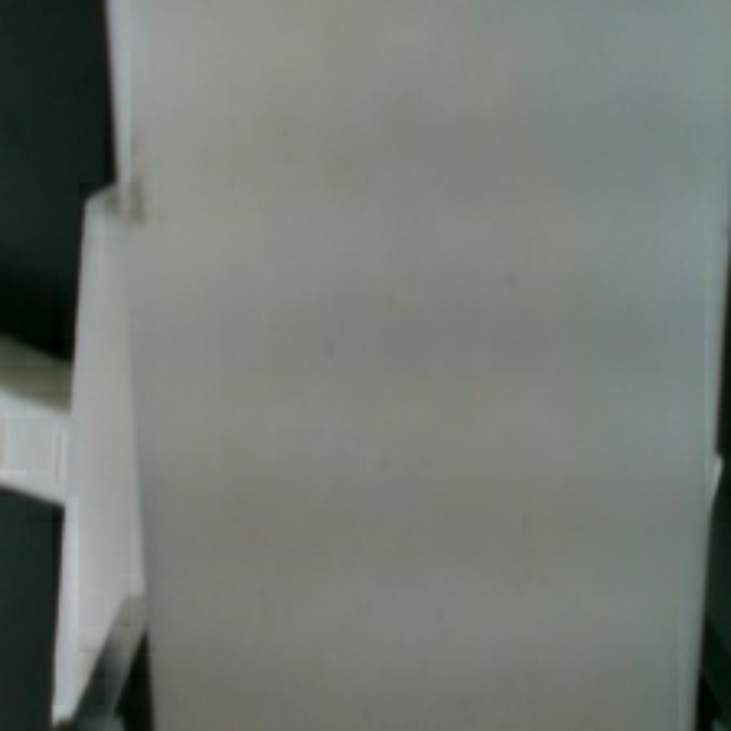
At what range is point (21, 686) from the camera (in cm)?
23.5

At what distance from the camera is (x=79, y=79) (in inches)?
7.90

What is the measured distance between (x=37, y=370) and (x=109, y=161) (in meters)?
0.055

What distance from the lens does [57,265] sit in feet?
0.690

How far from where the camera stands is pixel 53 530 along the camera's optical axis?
226mm

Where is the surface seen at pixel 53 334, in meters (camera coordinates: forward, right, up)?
(0.214, -0.131, 0.006)

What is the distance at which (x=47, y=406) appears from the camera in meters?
0.198

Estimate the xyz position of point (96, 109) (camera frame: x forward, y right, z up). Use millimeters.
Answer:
(203, -108, 55)

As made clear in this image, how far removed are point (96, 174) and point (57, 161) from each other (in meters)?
0.015

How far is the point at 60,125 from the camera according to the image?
20.2 centimetres

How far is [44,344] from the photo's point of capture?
214 millimetres

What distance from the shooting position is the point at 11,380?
0.649ft

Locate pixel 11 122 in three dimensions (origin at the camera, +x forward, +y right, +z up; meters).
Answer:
(0.200, -0.140, 0.052)

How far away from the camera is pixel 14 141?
20.2 cm
